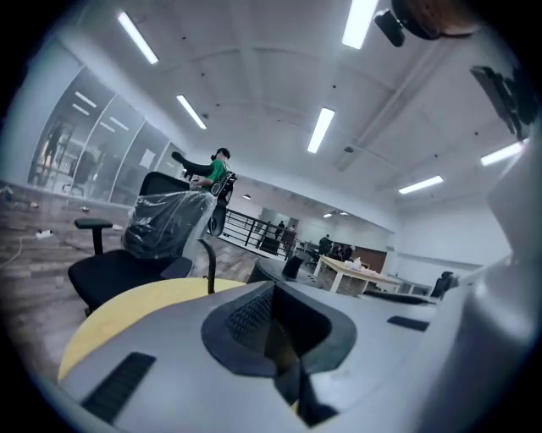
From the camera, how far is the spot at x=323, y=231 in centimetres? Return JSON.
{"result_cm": 495}
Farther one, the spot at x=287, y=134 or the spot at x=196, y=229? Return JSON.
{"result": "spot at x=287, y=134"}
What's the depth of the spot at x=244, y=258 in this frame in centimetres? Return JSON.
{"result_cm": 277}
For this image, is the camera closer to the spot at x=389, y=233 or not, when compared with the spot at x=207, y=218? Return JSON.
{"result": false}
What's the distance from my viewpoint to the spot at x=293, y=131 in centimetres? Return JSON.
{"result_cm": 308}
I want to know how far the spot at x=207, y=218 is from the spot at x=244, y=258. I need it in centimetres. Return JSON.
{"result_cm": 220}
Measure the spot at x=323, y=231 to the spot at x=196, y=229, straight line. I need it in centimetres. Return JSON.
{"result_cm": 494}
